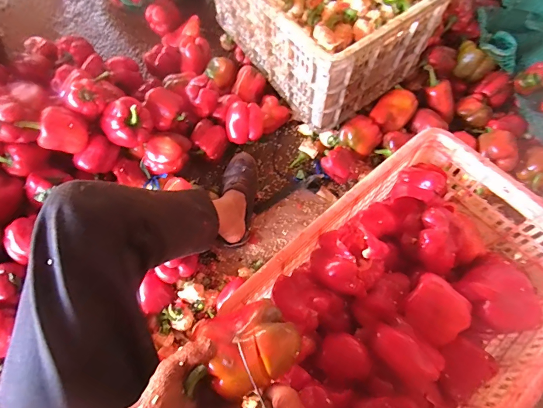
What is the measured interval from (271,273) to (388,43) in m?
0.532

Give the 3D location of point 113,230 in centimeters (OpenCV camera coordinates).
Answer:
(-19.1, 3.2, 41.8)

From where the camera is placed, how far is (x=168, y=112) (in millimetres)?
828

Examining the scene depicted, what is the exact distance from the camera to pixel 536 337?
21.48 inches

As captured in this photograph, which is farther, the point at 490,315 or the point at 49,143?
the point at 49,143

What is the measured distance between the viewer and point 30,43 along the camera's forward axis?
0.998 m

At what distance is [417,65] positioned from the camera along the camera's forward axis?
3.097 ft

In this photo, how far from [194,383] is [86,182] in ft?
0.898

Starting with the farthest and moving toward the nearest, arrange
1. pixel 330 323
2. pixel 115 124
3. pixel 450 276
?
pixel 115 124 → pixel 450 276 → pixel 330 323

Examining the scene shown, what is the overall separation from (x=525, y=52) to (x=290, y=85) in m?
0.669

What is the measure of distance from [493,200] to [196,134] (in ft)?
2.440

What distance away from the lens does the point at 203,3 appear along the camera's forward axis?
1155 mm

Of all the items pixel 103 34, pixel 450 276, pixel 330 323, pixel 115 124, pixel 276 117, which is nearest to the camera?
pixel 330 323

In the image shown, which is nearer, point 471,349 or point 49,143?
point 471,349

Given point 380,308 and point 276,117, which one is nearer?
point 380,308

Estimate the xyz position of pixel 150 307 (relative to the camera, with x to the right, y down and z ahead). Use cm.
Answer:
(-24.5, 20.8, 70.4)

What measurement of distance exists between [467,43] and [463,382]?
82.1cm

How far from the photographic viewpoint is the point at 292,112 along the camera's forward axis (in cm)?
94.1

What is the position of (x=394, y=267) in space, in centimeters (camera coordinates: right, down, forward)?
(21.1, 10.9, 61.3)

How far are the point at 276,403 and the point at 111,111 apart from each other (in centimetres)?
66.2

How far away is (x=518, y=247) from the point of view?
649 mm

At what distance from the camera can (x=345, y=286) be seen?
0.520 meters

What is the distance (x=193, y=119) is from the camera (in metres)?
0.867
